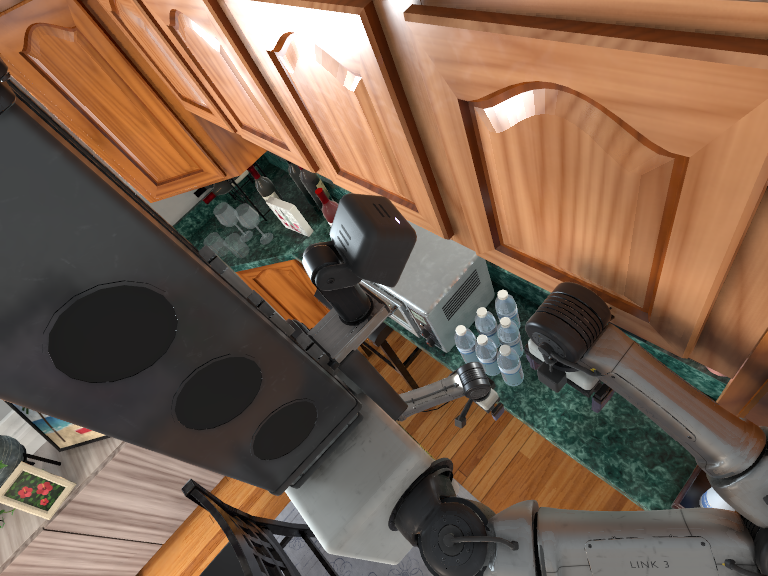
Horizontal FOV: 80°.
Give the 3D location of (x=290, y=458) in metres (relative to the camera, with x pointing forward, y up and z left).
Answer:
(0.545, -0.204, 0.112)

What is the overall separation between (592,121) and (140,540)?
8.968ft

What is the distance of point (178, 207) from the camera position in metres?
2.269

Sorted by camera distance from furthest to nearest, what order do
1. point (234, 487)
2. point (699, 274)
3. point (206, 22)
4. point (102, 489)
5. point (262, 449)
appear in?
point (234, 487) > point (102, 489) > point (206, 22) > point (262, 449) > point (699, 274)

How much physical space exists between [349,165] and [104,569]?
2448 millimetres

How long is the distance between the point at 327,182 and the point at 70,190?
1833 millimetres

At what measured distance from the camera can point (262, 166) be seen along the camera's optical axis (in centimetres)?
246.3

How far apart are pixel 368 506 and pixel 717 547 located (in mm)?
390

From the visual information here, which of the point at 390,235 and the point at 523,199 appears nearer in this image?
the point at 390,235

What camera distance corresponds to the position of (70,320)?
29.9 centimetres

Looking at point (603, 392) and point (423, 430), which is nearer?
point (603, 392)

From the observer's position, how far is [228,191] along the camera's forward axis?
2.149m

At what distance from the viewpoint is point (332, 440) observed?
61.0cm

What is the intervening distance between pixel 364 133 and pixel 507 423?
189.1 cm

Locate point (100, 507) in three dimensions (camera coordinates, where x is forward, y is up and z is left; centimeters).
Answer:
(201.5, -97.2, 125.5)

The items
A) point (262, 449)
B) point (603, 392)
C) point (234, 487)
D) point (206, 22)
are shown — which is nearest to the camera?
point (262, 449)

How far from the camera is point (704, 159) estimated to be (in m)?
0.339

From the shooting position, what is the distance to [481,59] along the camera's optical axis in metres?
0.417

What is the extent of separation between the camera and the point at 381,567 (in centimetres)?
208.0

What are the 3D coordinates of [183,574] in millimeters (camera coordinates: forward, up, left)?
(2385, -1501, 1051)

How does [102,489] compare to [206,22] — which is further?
[102,489]

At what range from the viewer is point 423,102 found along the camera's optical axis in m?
0.566

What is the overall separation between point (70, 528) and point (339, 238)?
221.7cm
